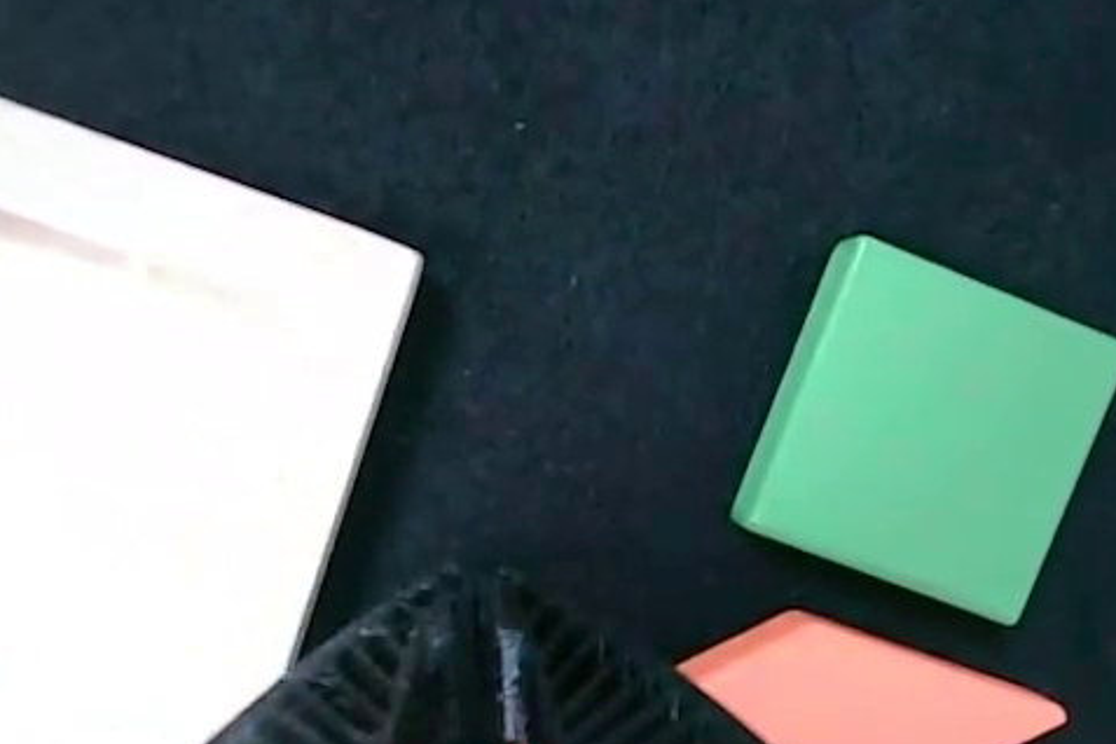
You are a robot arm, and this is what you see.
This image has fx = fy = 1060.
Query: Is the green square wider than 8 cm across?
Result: no
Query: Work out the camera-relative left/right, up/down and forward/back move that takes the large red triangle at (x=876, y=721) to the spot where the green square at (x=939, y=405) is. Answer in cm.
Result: right by 0.6 cm, up by 3.7 cm, back by 0.4 cm
